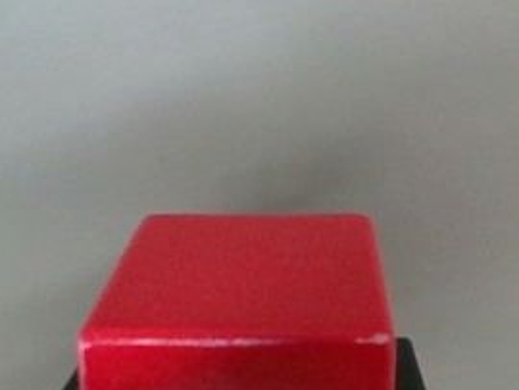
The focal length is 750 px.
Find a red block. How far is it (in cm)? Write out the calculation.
Position in the image: (239, 337)
Endpoints: (81, 381), (393, 381)
Size in the image = 393 - 81 = 312 px
Actual size ≈ 5.1 cm
Distance from the camera = focal length × actual size / size in the image = 750 × 5.1 / 312 = 12.3 cm
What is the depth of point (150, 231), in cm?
16.0
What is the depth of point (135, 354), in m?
0.120
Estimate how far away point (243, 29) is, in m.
0.315
